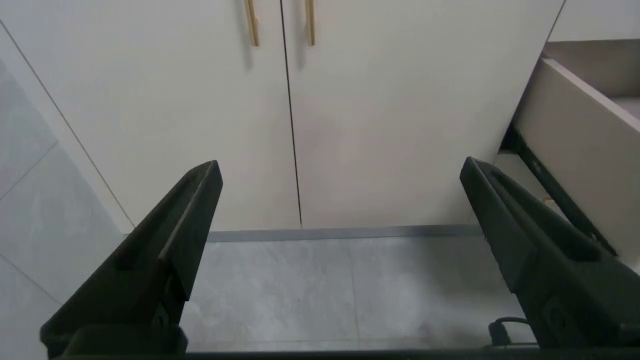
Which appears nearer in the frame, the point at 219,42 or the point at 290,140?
the point at 219,42

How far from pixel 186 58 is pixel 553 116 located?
598 mm

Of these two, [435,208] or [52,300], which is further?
[435,208]

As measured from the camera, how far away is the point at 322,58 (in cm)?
51.2

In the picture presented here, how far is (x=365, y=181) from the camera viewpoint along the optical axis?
702 mm

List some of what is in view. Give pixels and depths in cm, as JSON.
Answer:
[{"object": "cabinet doors", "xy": [290, 100], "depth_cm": 56.3}]

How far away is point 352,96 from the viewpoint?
560 millimetres

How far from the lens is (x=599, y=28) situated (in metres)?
0.49

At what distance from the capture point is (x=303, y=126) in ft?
1.96

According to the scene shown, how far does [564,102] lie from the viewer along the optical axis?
49.9 cm

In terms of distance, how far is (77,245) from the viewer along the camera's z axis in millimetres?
635

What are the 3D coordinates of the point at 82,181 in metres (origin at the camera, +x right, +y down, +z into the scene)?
(-0.480, -0.007, 0.649)

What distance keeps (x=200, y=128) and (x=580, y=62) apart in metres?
0.72

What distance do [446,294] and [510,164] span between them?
13.56 inches

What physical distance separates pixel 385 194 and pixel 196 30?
48.9cm

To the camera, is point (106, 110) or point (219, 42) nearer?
point (219, 42)

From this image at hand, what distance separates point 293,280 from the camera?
0.83 metres

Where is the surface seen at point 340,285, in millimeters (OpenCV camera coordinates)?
(54, 253, 814)
